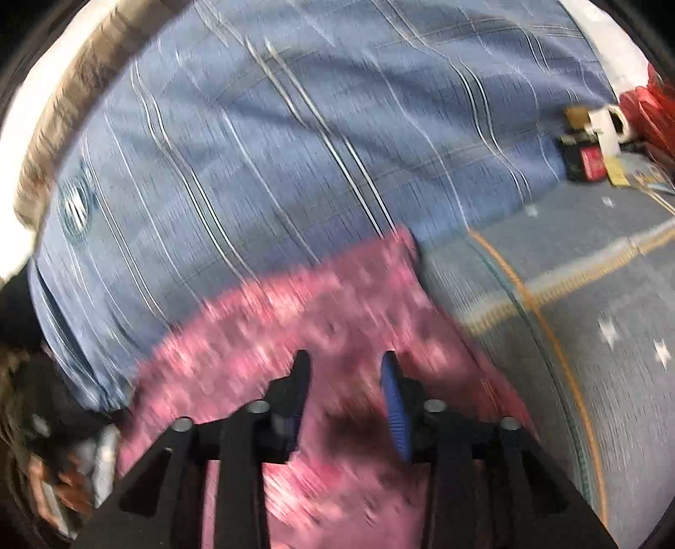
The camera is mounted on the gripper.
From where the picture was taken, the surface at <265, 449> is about 66mm away.
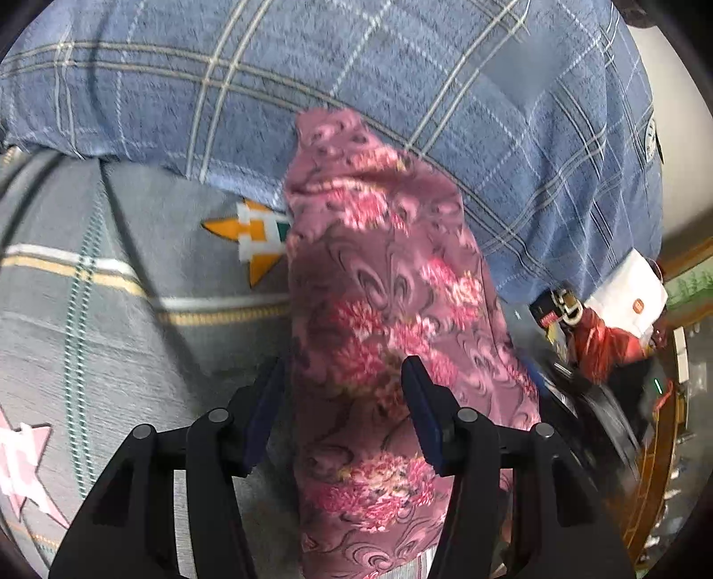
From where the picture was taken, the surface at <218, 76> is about 129mm away.
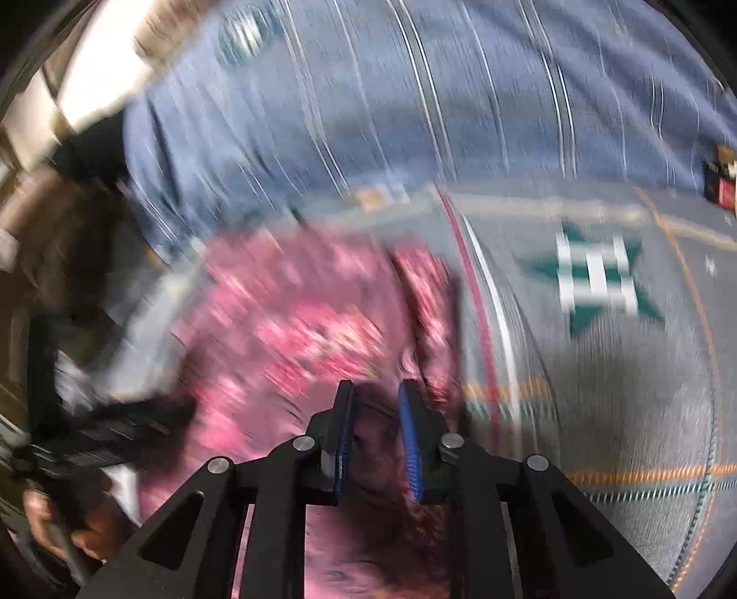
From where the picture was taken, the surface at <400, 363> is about 120mm away.
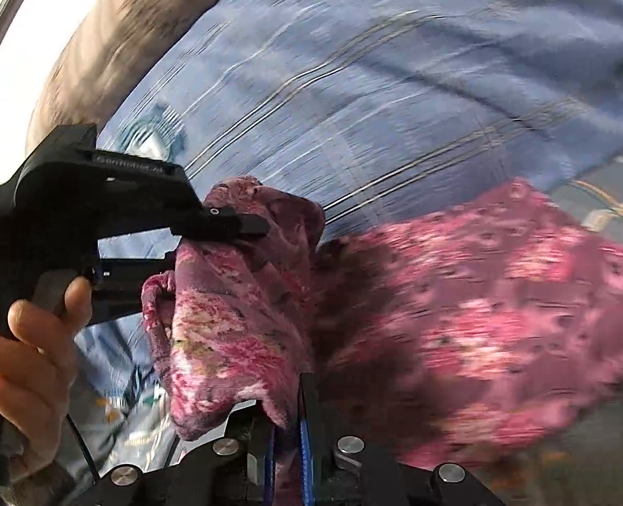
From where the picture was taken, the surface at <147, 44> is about 359mm away.
